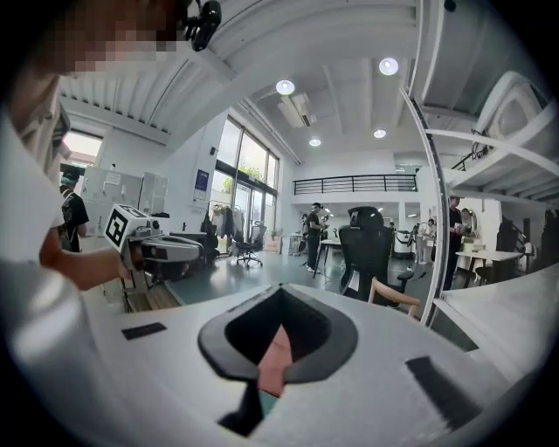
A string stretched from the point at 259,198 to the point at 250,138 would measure 2.45 m.
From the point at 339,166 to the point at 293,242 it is 4.41 m.
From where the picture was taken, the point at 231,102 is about 1.18 m away.
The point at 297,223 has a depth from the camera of 7.42 m.
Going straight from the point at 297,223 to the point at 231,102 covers 6.64 m.
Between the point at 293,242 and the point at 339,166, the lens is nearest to the point at 293,242.
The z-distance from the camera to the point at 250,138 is 4.61 m.
